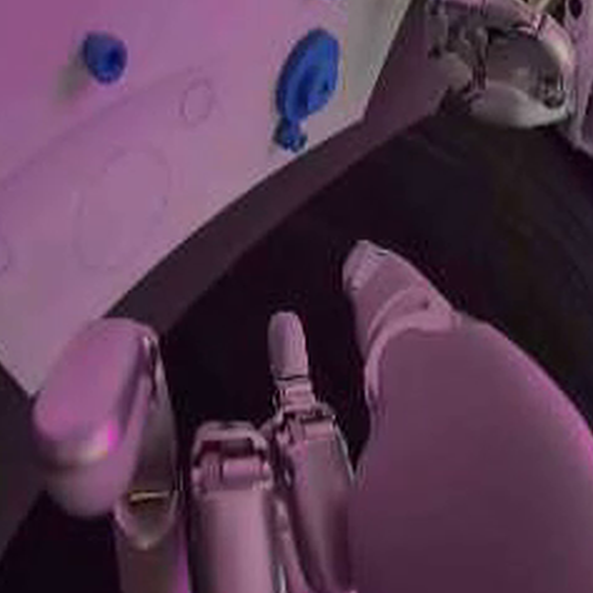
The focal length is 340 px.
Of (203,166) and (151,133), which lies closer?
(151,133)

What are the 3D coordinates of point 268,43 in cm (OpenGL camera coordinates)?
(-2.2, 12.7, -19.9)

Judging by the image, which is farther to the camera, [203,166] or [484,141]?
[484,141]

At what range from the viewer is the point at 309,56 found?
22.1 centimetres

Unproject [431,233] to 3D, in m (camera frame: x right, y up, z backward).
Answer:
(0.419, 0.172, -1.016)

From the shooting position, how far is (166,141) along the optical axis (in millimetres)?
182

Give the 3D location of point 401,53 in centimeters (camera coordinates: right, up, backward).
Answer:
(11.1, 24.1, -36.7)

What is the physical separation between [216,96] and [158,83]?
0.04m

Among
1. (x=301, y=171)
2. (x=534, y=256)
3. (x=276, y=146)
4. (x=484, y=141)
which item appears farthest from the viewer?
(x=484, y=141)

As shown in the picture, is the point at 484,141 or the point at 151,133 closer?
the point at 151,133

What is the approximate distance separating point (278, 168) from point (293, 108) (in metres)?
0.07

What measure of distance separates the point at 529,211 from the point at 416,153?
0.61m

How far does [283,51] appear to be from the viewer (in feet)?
0.70

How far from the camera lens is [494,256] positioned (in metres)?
1.05

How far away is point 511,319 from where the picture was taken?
926mm

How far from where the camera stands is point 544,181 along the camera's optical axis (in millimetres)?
1543

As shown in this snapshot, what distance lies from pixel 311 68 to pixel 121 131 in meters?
0.14

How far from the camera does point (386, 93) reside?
0.42 metres

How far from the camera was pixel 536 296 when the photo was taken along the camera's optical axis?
1019 mm

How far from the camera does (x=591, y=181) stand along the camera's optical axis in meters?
1.83

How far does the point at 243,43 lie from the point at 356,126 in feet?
0.84

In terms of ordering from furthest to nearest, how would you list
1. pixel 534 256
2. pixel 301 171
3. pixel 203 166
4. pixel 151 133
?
pixel 534 256
pixel 301 171
pixel 203 166
pixel 151 133

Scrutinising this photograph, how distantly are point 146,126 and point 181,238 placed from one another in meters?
0.09
